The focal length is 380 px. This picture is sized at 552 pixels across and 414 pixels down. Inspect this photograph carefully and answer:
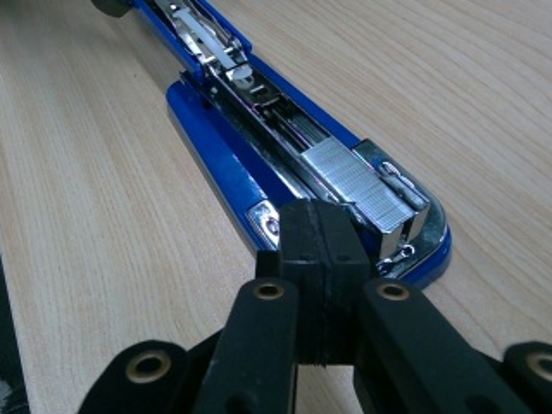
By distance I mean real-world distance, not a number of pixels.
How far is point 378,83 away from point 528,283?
0.106 m

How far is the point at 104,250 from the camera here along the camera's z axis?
140 mm

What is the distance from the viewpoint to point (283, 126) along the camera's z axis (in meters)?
0.126

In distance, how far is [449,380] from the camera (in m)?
0.048

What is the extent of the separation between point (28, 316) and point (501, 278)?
0.521 ft

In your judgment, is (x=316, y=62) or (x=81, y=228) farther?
(x=316, y=62)

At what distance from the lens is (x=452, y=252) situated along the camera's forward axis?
12.7 cm

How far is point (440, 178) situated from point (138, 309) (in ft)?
0.393

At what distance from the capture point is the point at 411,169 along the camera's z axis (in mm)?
147

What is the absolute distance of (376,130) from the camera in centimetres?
16.1

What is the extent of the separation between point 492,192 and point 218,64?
4.51 inches

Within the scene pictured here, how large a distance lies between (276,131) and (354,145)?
0.104ft

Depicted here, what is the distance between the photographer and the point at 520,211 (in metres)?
0.133

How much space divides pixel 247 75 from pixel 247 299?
99 millimetres

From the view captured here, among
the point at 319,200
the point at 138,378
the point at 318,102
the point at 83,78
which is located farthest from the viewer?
the point at 83,78

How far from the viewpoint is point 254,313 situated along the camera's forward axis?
0.205 ft

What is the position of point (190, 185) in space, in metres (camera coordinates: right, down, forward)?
(-0.035, -0.009, 0.154)

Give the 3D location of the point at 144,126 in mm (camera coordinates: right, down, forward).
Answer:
(-62, -38, 176)

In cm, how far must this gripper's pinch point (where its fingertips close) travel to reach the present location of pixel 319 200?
1.6

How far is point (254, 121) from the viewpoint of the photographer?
132 millimetres

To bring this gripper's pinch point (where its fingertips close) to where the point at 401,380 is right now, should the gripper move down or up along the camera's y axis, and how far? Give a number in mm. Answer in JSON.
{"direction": "down", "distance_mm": 18}

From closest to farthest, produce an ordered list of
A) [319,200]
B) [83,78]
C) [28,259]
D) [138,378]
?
[138,378]
[319,200]
[28,259]
[83,78]

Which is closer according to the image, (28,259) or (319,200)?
(319,200)

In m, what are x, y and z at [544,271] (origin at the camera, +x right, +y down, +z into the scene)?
(0.087, 0.021, 0.120)

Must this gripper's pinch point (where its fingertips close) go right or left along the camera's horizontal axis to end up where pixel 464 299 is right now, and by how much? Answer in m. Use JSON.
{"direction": "right", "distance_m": 0.051}

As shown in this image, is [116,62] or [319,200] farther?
[116,62]

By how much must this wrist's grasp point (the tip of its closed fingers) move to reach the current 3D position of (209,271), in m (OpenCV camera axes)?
(-0.032, 0.016, 0.019)
